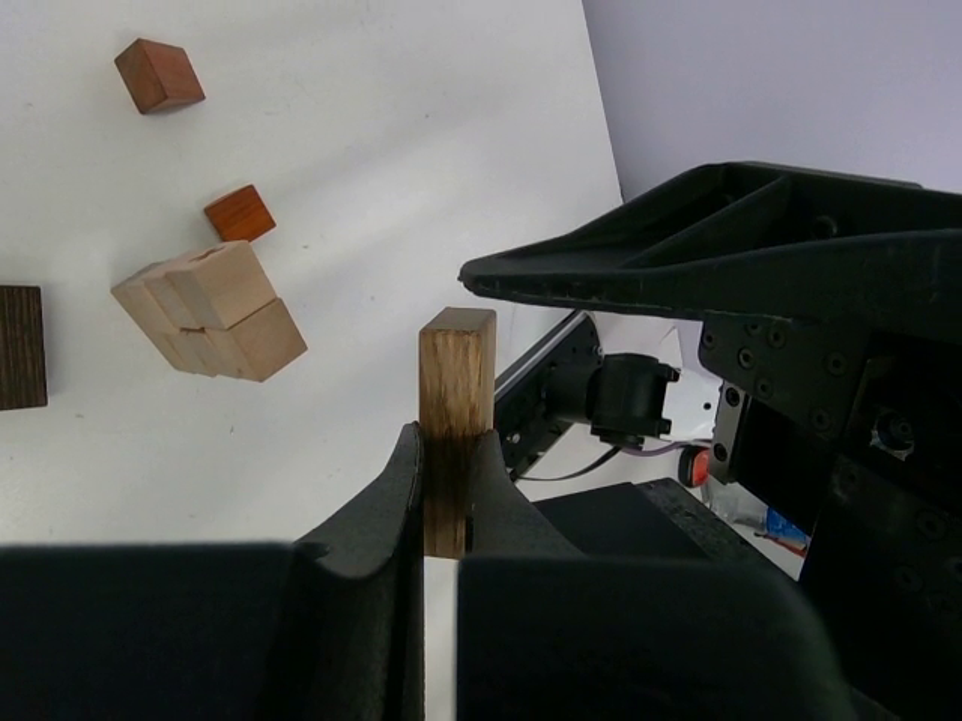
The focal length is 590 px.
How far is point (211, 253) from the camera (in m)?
0.270
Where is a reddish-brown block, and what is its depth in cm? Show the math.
Location: (238, 217)
Edge pixels: (217, 230), (264, 203)
Apparent size = sqrt((264 - 217)^2 + (230 - 203)^2) = 54 px
Real size: about 3.5 cm
Depth = focal length * real size / apparent size = 590 * 3.5 / 54 = 38.2 cm
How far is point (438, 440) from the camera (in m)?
0.134
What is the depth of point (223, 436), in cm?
38.7
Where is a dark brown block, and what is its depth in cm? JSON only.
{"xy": [158, 75], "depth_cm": 30.4}
